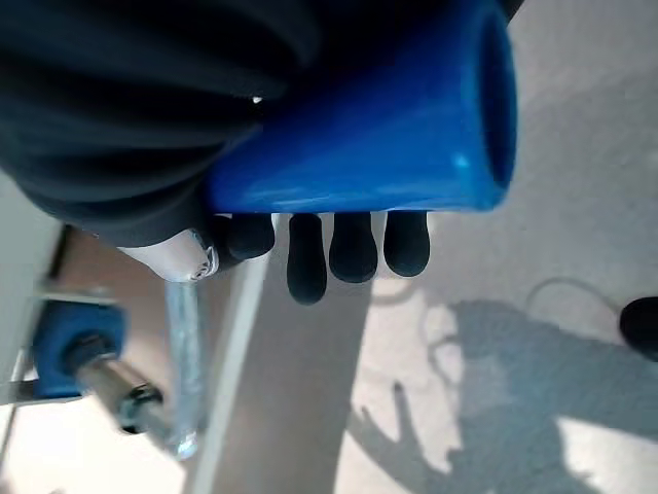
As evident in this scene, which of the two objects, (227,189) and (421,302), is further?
(421,302)

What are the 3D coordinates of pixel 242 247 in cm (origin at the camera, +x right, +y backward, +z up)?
(-2.5, -11.3, 0.5)

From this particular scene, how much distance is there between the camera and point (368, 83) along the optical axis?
0.062m

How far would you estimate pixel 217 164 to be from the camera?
9.1 centimetres

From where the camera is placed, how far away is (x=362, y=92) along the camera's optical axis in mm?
63

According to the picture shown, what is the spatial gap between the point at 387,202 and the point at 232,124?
0.036 metres

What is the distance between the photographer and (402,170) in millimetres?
64

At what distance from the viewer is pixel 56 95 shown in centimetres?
4.7

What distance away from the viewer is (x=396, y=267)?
123mm

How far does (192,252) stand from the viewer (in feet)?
0.345

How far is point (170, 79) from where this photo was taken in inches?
2.03

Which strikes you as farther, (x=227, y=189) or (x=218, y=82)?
(x=227, y=189)

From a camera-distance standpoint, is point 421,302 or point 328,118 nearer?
point 328,118

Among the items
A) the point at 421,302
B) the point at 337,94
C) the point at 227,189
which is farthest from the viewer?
the point at 421,302

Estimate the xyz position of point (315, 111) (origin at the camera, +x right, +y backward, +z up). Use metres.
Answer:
(0.000, -0.069, 0.032)

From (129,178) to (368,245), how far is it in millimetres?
85

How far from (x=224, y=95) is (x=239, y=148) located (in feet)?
0.079

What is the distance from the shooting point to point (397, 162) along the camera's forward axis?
0.063m

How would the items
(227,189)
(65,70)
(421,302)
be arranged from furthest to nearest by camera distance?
(421,302)
(227,189)
(65,70)

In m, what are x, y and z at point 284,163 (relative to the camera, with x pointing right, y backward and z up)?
(-0.007, -0.078, 0.024)

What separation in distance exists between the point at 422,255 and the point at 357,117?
0.071 m
